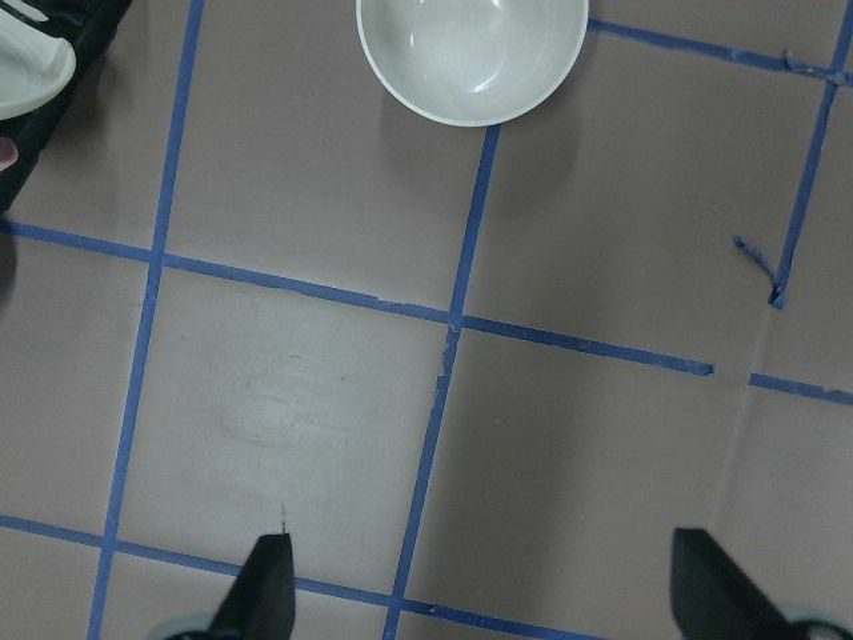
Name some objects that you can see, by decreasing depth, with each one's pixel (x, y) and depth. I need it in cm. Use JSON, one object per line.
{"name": "white bowl", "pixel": [463, 63], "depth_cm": 46.1}
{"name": "black tray", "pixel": [89, 27], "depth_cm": 45.3}
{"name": "white plastic scoop", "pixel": [35, 66], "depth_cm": 44.7}

